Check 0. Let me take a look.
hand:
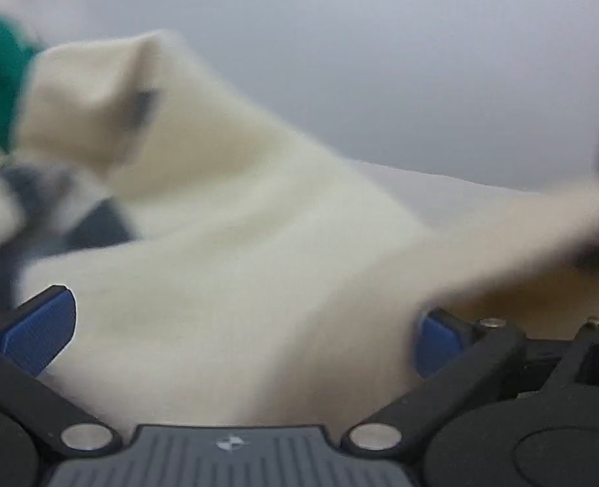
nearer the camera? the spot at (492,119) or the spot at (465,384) the spot at (465,384)
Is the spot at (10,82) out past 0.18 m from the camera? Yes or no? yes
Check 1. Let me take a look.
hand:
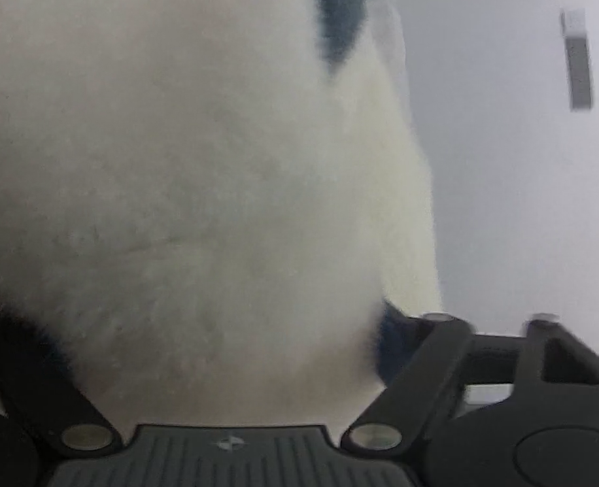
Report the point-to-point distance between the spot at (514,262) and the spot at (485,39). around 0.84 m
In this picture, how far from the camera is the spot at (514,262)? around 1.76 m
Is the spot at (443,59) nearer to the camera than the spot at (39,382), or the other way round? the spot at (39,382)
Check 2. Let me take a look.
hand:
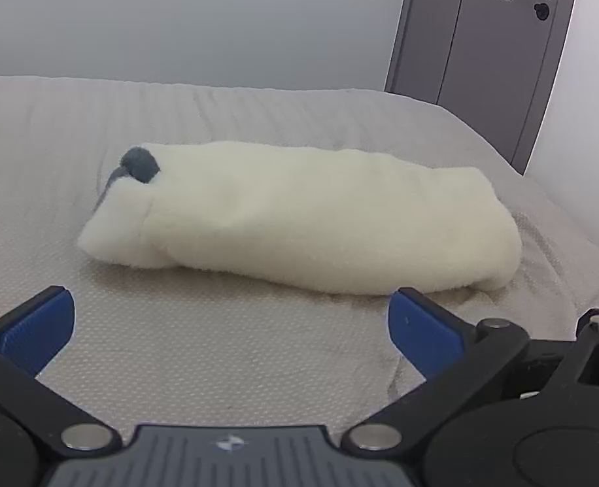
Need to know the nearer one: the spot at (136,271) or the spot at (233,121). the spot at (136,271)
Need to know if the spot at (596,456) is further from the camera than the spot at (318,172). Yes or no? no
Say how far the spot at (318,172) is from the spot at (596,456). around 0.49 m
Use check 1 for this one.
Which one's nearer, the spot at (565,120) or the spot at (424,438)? the spot at (424,438)
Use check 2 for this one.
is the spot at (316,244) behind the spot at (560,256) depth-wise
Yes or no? no
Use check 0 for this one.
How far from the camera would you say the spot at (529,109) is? around 1.73 m
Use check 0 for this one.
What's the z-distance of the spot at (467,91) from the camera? around 1.70 m
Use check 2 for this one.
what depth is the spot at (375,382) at around 0.41 m
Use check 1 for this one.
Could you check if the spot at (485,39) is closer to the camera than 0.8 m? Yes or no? no
